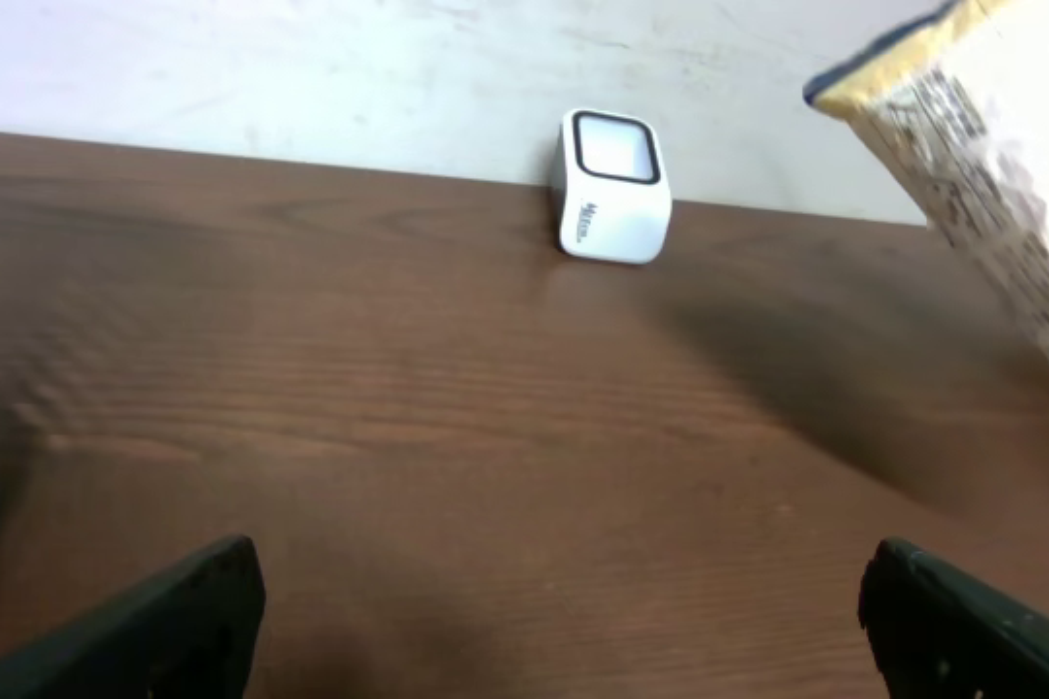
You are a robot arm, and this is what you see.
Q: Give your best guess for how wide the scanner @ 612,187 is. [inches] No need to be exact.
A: Around 4 inches
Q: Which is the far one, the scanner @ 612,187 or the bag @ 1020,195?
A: The scanner
